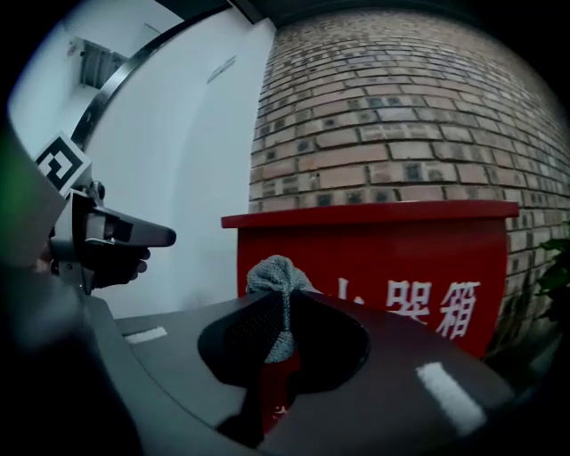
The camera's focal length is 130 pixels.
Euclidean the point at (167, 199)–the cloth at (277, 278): 0.325 m.
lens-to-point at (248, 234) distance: 0.166 m.
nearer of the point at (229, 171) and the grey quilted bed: Grey quilted bed not visible.
